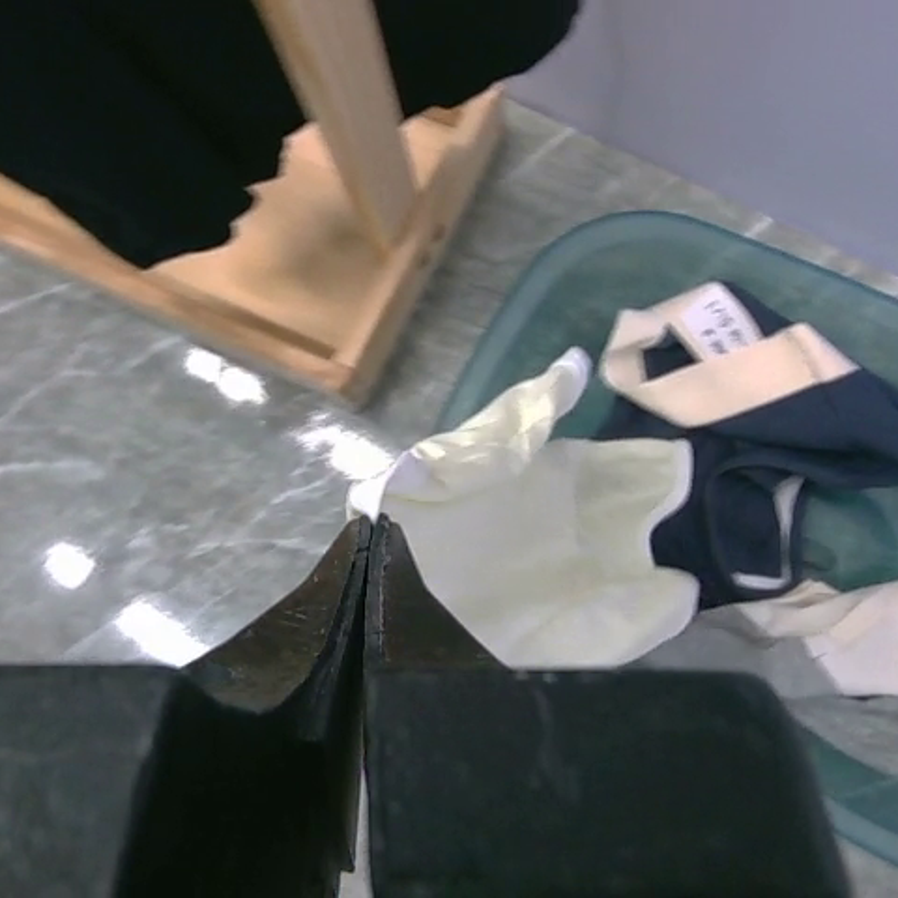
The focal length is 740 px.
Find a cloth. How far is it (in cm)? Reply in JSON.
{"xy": [779, 412], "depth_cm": 41.2}
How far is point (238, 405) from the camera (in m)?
0.526
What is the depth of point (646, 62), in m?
0.438
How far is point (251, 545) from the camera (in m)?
0.504
